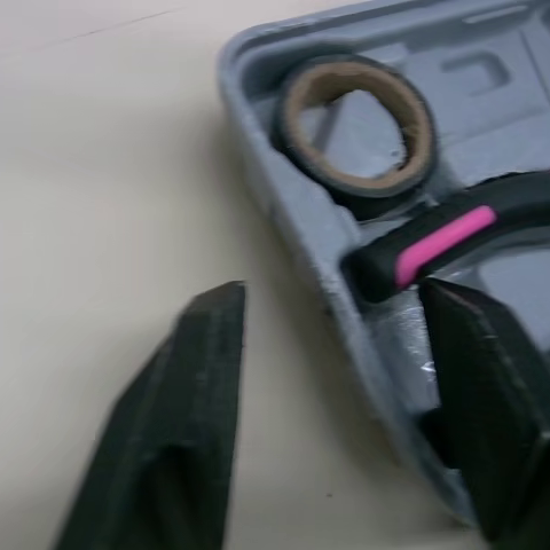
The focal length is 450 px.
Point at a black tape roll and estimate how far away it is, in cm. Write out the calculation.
Position in the image: (323, 79)
Endpoints: (293, 70), (420, 186)
Size in pixels = √((420 − 293)² + (186 − 70)²) = 172 px
Physical size ≈ 4.2 cm
Distance from the camera = focal length × physical size ÷ size in pixels = 450 × 4.2 ÷ 172 = 11.0 cm
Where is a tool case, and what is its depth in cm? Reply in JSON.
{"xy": [527, 88], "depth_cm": 13.5}
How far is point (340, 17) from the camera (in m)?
0.114
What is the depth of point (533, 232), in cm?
11.1
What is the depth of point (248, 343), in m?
0.102
